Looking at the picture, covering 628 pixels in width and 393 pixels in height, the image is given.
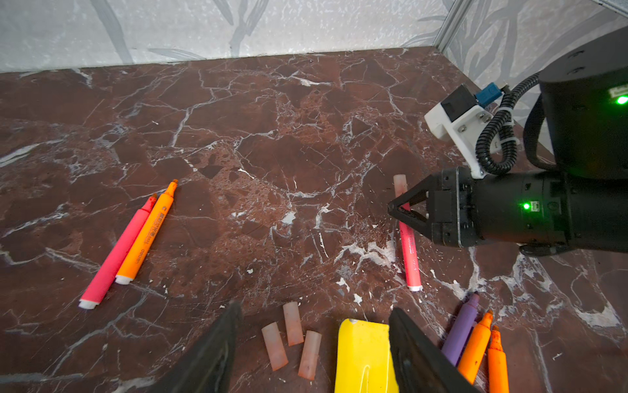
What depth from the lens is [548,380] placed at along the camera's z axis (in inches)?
9.46

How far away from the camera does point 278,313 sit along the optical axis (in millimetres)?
236

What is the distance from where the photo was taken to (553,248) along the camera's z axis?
16.6 centimetres

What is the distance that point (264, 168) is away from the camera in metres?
0.330

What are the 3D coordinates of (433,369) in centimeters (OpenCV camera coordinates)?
(3.6, 4.9, 6.6)

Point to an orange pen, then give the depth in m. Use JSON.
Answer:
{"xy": [146, 234], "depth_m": 0.245}

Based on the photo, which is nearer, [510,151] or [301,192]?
[510,151]

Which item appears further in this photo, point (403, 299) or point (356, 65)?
point (356, 65)

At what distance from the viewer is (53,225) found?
0.818ft

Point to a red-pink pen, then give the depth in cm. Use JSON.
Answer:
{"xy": [409, 251], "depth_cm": 27.3}

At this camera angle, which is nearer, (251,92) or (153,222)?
(153,222)

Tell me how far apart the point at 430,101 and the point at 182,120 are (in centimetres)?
49.6

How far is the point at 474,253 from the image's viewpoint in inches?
12.09

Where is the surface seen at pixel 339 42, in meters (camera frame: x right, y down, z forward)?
(0.067, -0.366, 0.564)

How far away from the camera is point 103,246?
246 mm

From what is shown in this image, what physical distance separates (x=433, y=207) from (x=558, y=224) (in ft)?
0.268

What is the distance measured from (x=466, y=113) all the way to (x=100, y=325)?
39.4 centimetres

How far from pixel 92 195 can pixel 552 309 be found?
1.959 feet

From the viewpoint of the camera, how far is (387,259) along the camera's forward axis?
0.284m
